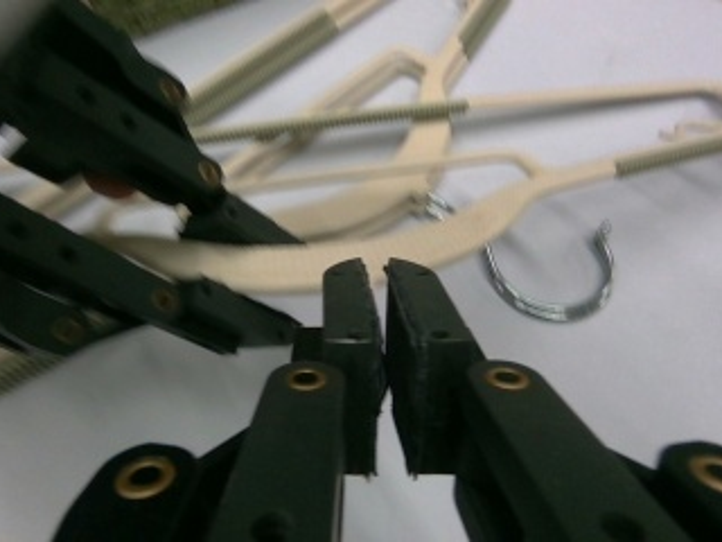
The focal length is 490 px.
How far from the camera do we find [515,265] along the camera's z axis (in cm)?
19.7

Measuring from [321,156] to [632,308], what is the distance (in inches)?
5.76

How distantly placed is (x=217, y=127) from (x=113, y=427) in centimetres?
15.5

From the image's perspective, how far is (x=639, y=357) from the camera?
0.174 m

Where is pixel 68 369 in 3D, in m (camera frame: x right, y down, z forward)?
(-0.107, 0.036, 0.173)

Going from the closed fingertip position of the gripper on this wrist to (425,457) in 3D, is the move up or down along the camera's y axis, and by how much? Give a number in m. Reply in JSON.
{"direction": "down", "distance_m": 0.021}

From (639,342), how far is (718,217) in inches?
2.94

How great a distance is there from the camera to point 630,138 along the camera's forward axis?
0.238 metres

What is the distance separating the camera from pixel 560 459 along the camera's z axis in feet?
0.177

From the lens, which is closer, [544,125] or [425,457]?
[425,457]

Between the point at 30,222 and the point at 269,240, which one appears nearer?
the point at 30,222

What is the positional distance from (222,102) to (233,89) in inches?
0.42

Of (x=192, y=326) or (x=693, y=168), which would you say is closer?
(x=192, y=326)

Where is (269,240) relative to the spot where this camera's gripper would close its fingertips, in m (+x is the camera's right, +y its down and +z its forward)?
(-0.029, -0.017, 0.029)

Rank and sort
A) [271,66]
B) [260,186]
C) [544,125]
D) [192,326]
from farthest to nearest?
[271,66] > [544,125] > [260,186] > [192,326]

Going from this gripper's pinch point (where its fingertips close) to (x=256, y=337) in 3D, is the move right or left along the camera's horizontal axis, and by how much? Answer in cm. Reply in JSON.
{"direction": "left", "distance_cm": 3.2}

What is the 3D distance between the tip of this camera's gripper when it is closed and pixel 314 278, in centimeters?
2.6

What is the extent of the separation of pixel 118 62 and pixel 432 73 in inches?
7.67

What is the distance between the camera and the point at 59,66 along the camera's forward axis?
9.4 centimetres

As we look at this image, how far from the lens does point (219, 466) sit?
60mm

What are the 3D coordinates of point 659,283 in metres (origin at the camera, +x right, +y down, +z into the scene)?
(0.113, 0.005, 0.192)

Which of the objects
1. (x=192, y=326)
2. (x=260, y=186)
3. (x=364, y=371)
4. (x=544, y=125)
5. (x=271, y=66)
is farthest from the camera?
(x=271, y=66)

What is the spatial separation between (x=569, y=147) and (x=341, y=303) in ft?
0.622

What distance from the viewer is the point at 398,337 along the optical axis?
8.7 centimetres

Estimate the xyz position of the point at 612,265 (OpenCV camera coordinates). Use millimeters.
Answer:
(97, -2, 196)

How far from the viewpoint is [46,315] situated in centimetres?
9.5

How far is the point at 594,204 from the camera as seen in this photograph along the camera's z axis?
0.215m
